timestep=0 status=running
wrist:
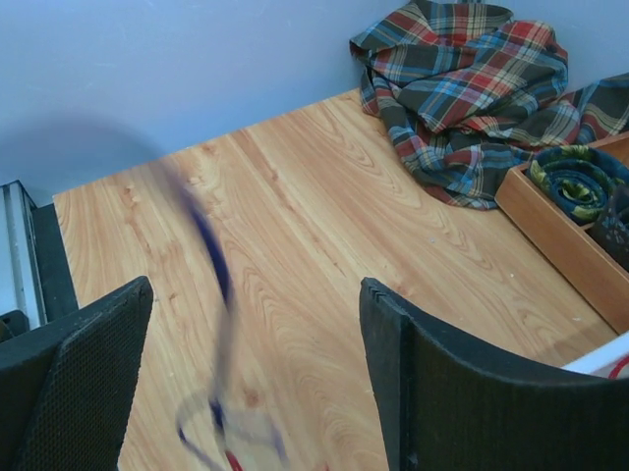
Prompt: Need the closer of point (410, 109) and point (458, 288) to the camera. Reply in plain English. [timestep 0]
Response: That would be point (458, 288).

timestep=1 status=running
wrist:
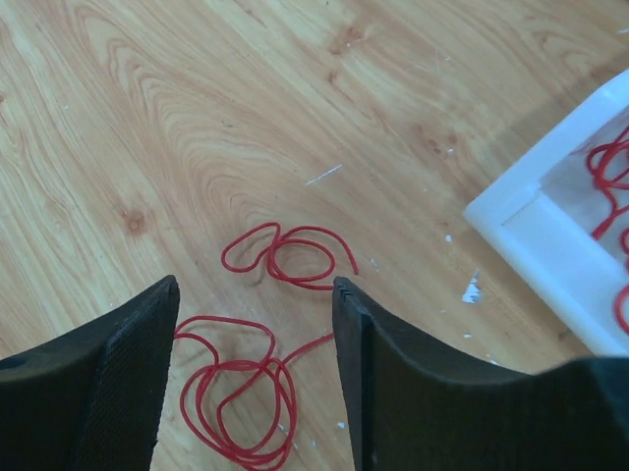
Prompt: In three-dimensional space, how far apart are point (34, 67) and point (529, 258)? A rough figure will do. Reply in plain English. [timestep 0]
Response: Roughly 572 mm.

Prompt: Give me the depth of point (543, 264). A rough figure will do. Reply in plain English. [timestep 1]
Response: 176 mm, roughly.

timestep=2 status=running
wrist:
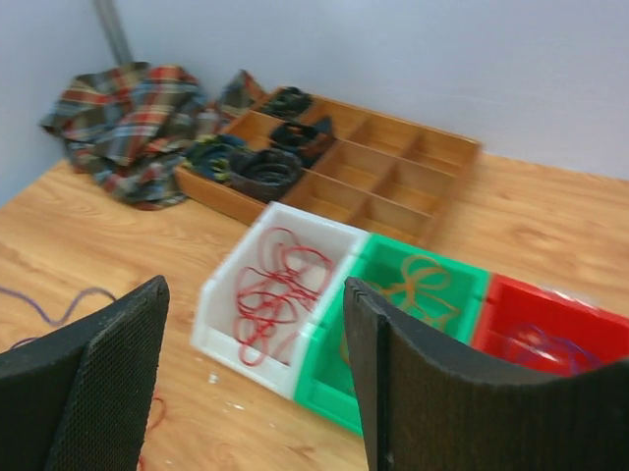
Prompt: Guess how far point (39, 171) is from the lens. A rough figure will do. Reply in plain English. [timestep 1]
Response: Approximately 228 mm.

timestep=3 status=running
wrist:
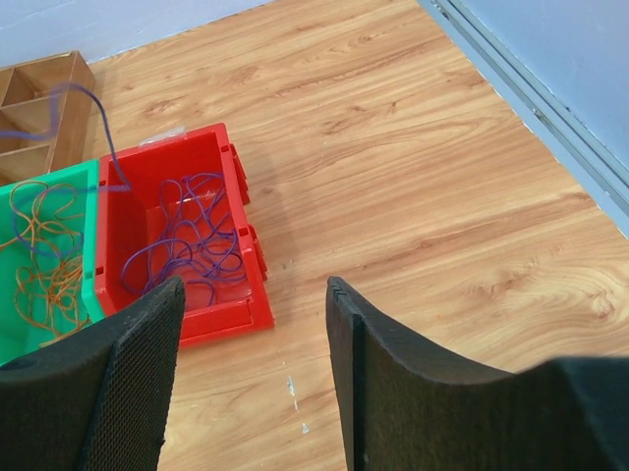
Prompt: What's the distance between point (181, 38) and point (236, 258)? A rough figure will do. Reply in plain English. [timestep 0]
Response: My estimate is 287 mm.

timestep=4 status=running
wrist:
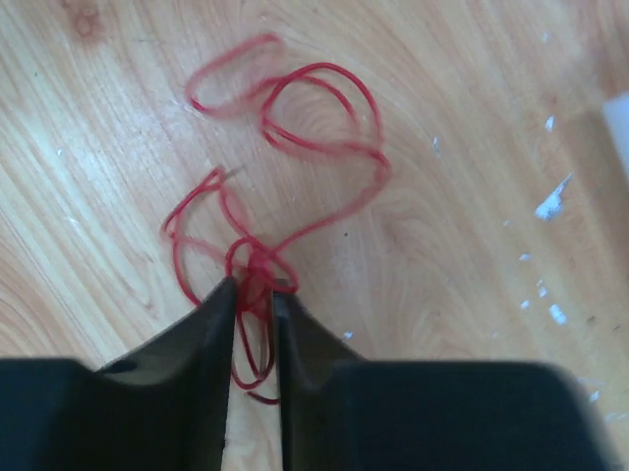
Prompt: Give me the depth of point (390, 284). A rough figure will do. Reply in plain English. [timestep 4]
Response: That's 159 mm.

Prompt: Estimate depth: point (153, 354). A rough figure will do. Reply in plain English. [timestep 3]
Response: About 105 mm from the camera.

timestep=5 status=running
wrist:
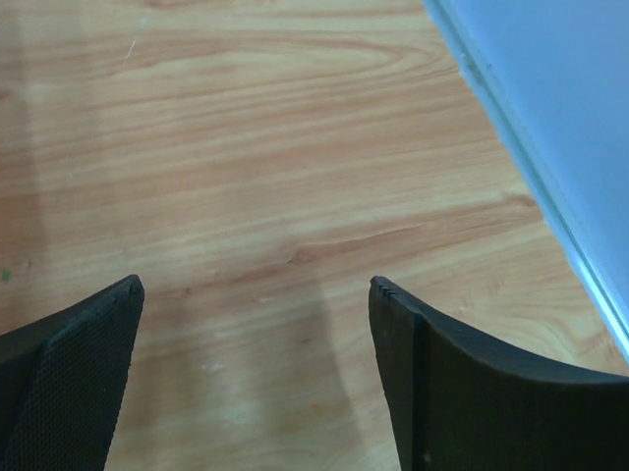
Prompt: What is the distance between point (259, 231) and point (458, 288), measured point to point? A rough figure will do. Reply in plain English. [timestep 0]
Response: It comes to 213 mm.

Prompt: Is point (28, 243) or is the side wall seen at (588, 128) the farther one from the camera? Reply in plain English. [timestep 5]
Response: The side wall seen at (588, 128) is deeper.

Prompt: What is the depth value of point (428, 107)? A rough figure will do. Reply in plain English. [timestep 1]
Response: 246 mm, roughly.

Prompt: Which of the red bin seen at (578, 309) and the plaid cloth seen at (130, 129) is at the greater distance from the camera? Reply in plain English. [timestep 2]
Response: The plaid cloth is further away.

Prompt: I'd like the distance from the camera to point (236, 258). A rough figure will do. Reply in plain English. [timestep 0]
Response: It's roughly 445 mm from the lens.

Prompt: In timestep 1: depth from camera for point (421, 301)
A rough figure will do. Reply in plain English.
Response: Estimated at 206 mm.

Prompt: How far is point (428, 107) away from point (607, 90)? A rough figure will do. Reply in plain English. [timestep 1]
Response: roughly 101 mm

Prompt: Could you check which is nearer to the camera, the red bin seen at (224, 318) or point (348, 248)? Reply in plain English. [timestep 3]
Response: The red bin seen at (224, 318) is nearer.

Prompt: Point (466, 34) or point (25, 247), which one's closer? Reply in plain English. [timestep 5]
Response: That's point (25, 247).

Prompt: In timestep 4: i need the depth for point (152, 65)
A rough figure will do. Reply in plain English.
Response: About 137 mm.

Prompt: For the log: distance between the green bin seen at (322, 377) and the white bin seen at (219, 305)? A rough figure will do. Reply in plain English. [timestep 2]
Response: Approximately 126 mm.

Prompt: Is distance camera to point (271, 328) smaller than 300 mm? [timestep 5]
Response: Yes.

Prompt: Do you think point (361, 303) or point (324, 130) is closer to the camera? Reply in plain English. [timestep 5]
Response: Point (361, 303), it seems.

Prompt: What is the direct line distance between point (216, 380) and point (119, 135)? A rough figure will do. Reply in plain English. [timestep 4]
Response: roughly 97 mm

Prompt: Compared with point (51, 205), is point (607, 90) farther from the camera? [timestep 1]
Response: No.

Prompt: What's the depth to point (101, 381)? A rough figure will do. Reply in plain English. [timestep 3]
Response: About 73 mm from the camera.

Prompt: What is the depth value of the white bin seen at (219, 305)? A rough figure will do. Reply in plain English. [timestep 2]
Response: 432 mm, roughly.

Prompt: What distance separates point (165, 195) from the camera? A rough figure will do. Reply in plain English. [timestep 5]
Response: It's 187 mm away.

